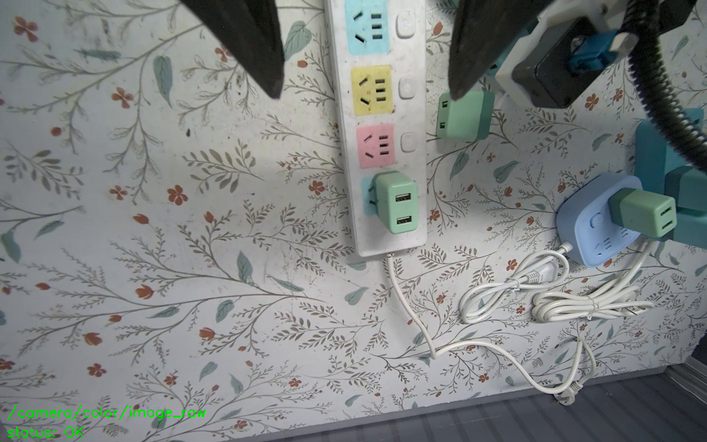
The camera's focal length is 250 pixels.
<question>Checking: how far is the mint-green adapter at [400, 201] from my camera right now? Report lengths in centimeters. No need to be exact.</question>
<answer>Around 20 centimetres.</answer>
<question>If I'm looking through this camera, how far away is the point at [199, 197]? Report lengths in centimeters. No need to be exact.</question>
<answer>Around 24 centimetres.</answer>
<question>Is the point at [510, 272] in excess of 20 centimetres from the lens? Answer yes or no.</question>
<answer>Yes.</answer>
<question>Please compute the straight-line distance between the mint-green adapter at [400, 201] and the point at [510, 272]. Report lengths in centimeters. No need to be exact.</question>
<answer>Around 24 centimetres.</answer>
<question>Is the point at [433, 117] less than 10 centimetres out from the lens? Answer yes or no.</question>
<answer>No.</answer>
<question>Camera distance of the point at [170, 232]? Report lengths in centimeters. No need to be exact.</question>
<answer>Around 24 centimetres.</answer>
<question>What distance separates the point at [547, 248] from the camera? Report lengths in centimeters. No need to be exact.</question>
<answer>Around 34 centimetres.</answer>
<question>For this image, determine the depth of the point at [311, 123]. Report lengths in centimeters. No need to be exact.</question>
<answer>Around 23 centimetres.</answer>
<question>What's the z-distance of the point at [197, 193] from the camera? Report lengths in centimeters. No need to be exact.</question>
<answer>Around 23 centimetres.</answer>
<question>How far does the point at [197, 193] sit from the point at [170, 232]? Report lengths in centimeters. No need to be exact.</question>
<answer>Around 5 centimetres.</answer>
